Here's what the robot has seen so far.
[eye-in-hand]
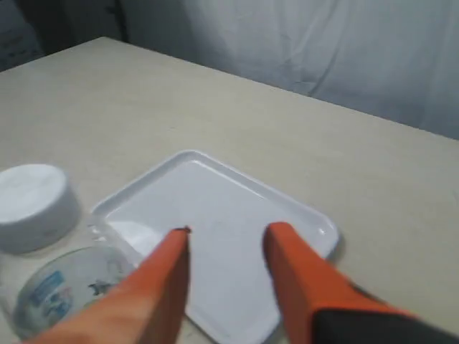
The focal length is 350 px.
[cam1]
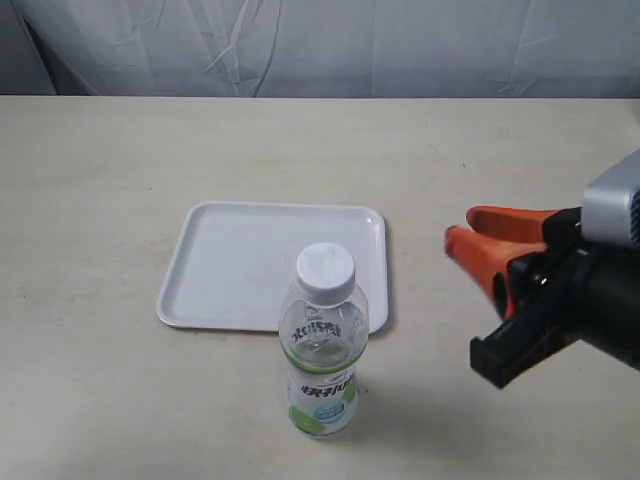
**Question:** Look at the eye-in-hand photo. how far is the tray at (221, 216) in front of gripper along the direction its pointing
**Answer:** 28.7 centimeters

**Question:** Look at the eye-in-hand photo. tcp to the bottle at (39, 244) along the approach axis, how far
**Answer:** 3.3 centimeters

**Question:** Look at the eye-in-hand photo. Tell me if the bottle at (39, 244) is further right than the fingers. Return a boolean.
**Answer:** False

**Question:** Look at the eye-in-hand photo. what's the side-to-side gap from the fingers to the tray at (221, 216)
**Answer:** Left by 0.6 centimeters

